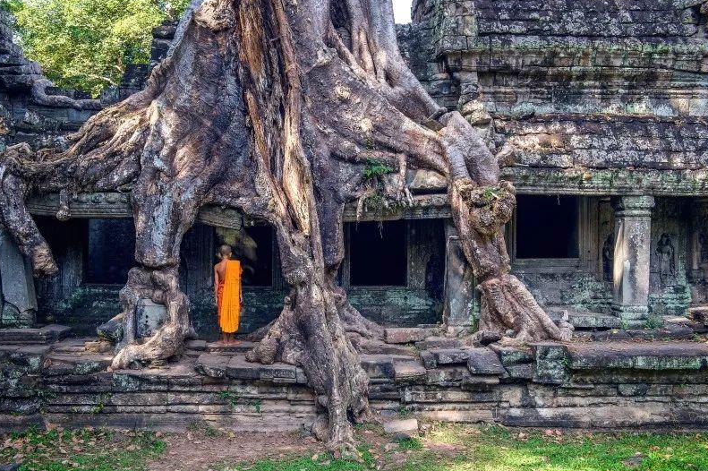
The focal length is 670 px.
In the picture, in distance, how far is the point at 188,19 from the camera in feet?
26.6

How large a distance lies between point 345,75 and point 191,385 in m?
4.20

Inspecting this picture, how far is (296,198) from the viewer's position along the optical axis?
24.3 feet

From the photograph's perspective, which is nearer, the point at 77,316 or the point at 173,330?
the point at 173,330

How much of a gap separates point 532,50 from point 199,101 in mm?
4753

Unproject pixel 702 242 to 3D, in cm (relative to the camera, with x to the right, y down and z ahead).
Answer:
(512, 10, 985)

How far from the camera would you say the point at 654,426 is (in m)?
7.00

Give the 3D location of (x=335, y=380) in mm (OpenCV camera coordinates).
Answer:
(-185, 1419, 6562)

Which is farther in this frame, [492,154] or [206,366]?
[492,154]

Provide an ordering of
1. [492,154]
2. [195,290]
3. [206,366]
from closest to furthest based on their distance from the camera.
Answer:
[206,366] → [492,154] → [195,290]

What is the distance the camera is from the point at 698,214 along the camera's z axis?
9.72m

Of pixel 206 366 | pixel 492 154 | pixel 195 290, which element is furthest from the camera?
pixel 195 290

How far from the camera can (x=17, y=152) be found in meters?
7.91

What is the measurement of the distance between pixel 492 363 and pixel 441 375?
549 millimetres

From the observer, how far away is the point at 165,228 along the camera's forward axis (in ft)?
25.0

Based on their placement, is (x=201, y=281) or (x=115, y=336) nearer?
(x=115, y=336)

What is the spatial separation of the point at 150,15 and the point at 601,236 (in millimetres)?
15631

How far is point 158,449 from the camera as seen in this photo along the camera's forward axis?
6.30 metres

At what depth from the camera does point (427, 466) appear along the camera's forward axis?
5884 millimetres

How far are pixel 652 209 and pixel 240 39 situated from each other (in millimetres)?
5964

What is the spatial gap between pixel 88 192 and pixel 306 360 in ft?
11.3

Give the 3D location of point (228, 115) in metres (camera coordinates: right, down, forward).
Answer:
(-1.53, -1.47, 8.18)

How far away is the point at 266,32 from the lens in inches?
293
